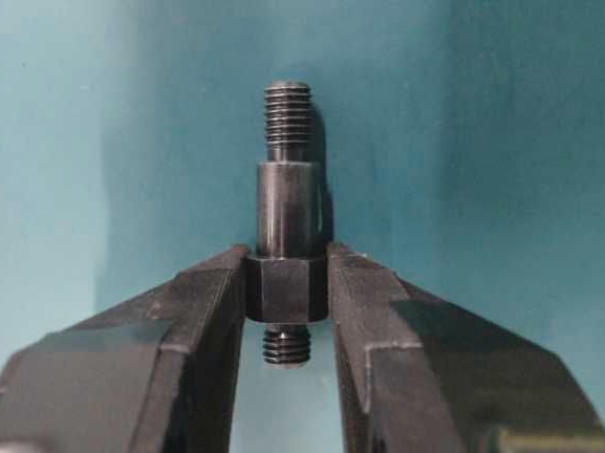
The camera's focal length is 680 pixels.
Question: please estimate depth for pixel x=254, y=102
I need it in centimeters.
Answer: About 14.9 cm.

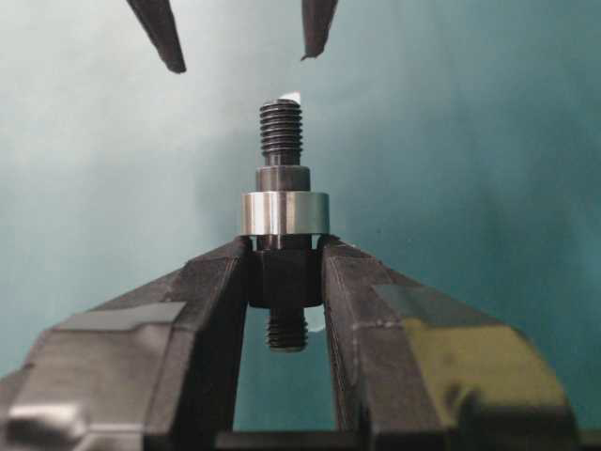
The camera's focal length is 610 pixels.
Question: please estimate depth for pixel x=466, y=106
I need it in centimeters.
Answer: About 25.5 cm.

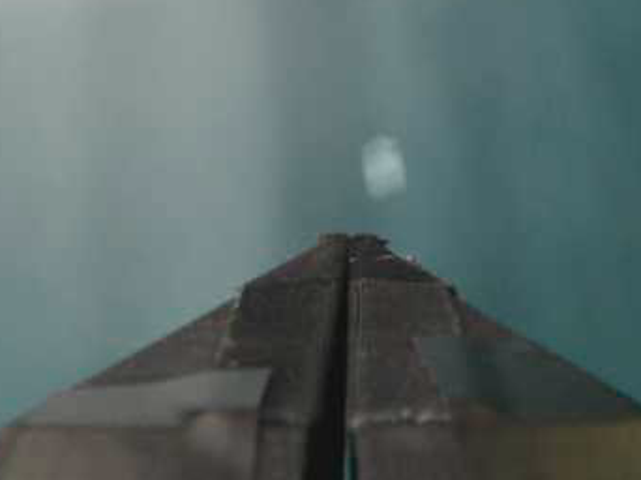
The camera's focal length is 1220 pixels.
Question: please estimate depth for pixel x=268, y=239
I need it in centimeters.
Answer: About 35.9 cm.

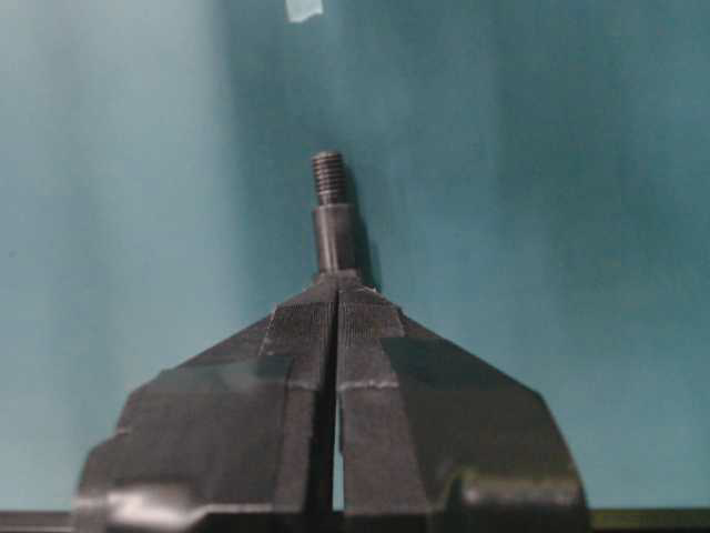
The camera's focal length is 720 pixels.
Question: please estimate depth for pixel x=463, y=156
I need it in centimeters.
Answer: About 24.2 cm.

